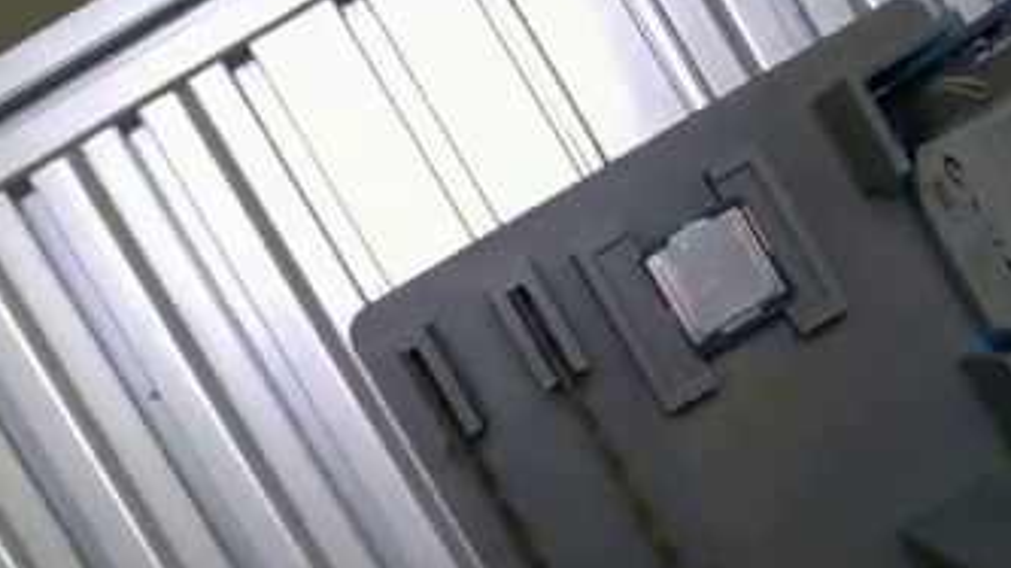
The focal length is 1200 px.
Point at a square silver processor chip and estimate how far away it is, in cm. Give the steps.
Location: (714, 268)
Edges: (689, 226), (743, 328)
Span in the image = √((743 − 689)² + (328 − 226)²) = 115 px
Real span ≈ 3.5 cm
Distance from the camera = focal length × real span ÷ span in the image = 1200 × 3.5 ÷ 115 = 36.5 cm
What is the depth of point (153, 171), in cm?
37.2
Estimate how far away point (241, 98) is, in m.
0.37
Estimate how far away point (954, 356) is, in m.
0.37
